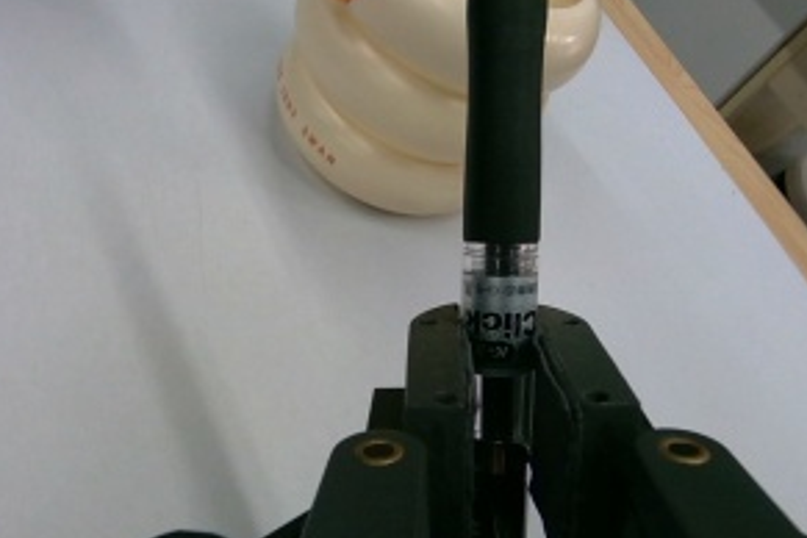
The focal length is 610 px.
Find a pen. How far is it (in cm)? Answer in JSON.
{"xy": [517, 18], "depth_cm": 8.2}
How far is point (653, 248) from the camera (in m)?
0.322
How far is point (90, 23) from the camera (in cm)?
23.5
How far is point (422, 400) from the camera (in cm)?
7.5
